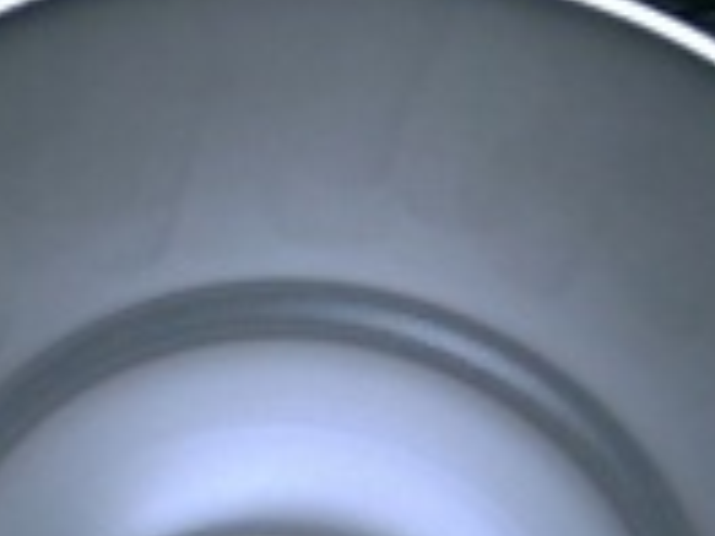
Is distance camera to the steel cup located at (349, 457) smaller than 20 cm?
yes
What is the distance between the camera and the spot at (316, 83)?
I'd say 10.0 cm.
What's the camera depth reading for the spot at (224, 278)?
10.9 cm.
